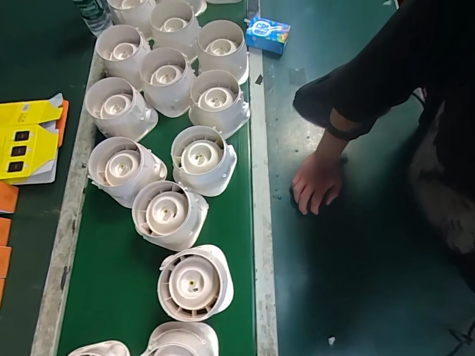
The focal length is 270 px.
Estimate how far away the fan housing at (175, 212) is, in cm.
57.6
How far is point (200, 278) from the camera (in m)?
0.488
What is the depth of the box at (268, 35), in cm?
72.8
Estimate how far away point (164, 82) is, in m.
0.629
